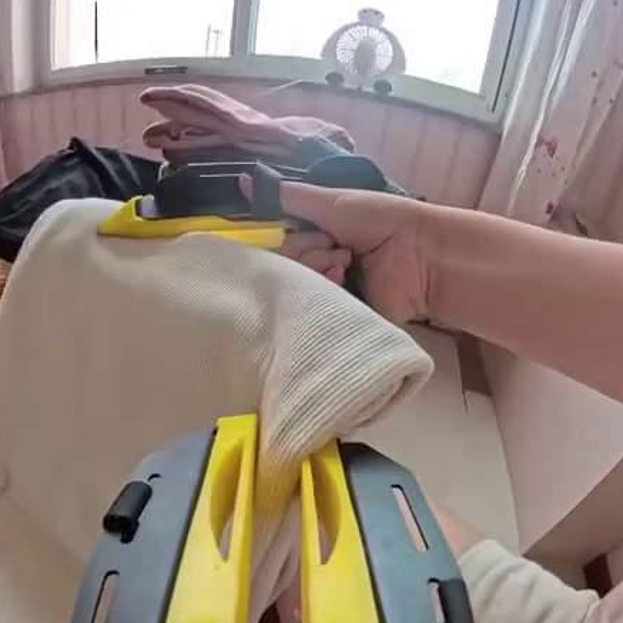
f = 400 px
### Now determine: the spot at pixel 549,439 or the spot at pixel 136,77, which is farther from the camera? Return JSON.
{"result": "spot at pixel 136,77"}

### I'd like the distance from the camera to the spot at pixel 14,247. Report lengths in centimeters. Roughly is fine. Return JSON.
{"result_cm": 60}

### Who's farther from the camera here, the spot at pixel 357,551 or the spot at pixel 548,220? Return JSON.
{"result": "spot at pixel 548,220"}

### What's the depth to the spot at pixel 49,127, in centimeters? Roughly is fine. Return JSON.
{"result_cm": 159}

